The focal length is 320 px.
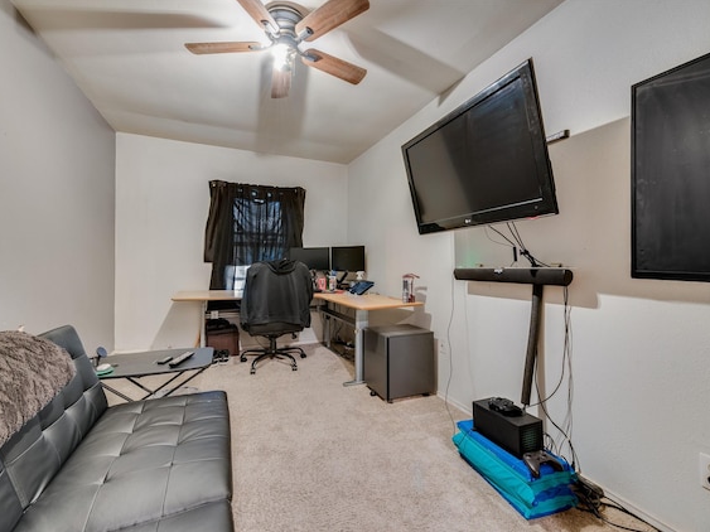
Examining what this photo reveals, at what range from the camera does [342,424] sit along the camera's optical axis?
2.17 metres

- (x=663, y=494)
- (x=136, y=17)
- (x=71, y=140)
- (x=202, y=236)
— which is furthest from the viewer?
(x=202, y=236)

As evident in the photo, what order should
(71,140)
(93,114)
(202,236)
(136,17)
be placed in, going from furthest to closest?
(202,236)
(93,114)
(71,140)
(136,17)

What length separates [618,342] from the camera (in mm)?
1501

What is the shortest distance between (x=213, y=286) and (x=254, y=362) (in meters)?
1.19

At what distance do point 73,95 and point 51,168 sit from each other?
0.79m

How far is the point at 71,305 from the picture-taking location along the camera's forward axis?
8.02 ft

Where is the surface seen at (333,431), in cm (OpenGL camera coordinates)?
(-15, -109, -208)

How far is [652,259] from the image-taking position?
1.24 metres

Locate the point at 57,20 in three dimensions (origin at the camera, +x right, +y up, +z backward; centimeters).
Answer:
(-180, 148, -187)

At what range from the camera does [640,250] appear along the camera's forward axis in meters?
1.27

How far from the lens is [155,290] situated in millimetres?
3649

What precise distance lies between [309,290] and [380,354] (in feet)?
3.47

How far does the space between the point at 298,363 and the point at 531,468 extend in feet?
8.10

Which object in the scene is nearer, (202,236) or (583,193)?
(583,193)

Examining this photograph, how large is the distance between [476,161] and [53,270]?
2901 millimetres

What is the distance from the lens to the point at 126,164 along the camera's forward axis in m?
3.54

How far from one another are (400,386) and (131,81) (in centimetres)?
325

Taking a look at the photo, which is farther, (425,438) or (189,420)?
(425,438)

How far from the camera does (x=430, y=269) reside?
2.79 metres

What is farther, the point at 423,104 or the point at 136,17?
the point at 423,104

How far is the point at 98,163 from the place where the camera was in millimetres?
3016

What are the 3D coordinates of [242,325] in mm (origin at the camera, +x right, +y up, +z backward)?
(-1125, -598, -3131)
